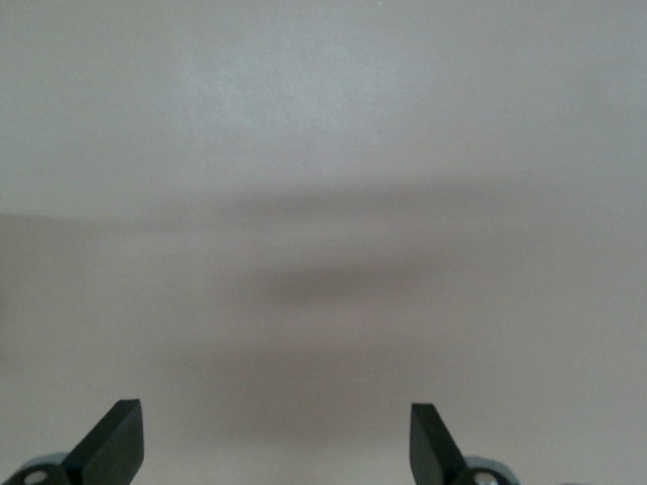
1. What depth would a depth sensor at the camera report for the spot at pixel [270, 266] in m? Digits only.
0.530
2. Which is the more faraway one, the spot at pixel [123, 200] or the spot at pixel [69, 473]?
spot at pixel [123, 200]
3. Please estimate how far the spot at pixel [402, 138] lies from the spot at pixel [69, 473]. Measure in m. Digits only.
0.452
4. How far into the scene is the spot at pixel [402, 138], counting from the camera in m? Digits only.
0.501
